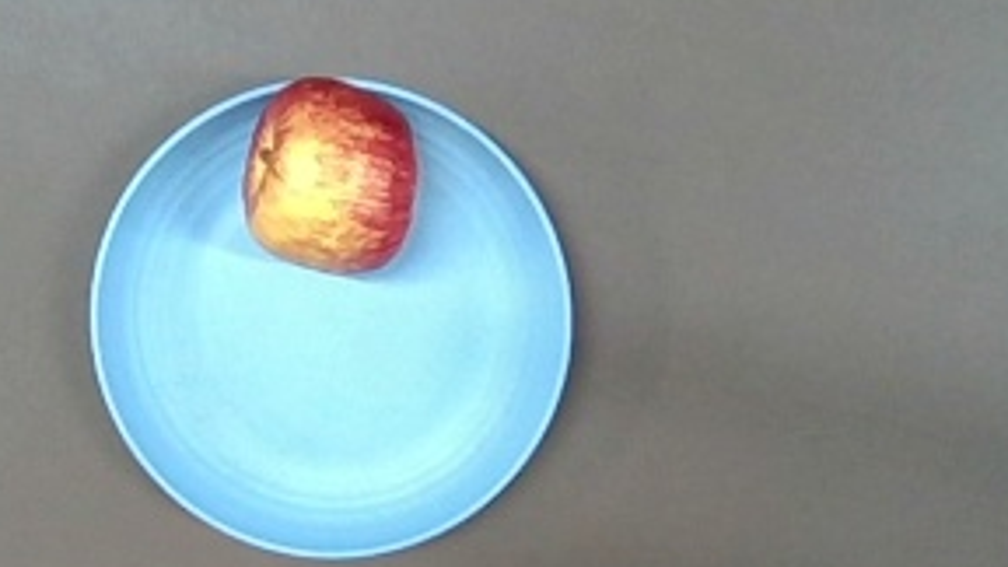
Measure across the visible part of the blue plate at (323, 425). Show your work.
True span ≈ 20.2 cm
Edges: (92, 320), (568, 320)
Span in the image = 568 - 92 = 476 px
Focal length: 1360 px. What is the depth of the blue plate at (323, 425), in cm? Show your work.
Depth = focal length * true span / span in the image = 1360 * 20.2 / 476 = 57.7 cm
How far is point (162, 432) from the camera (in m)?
0.59
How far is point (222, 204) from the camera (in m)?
0.57
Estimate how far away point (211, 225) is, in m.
0.58
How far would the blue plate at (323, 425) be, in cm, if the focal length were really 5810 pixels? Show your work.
Depth = focal length * true span / span in the image = 5810 * 20.2 / 476 = 246.6 cm
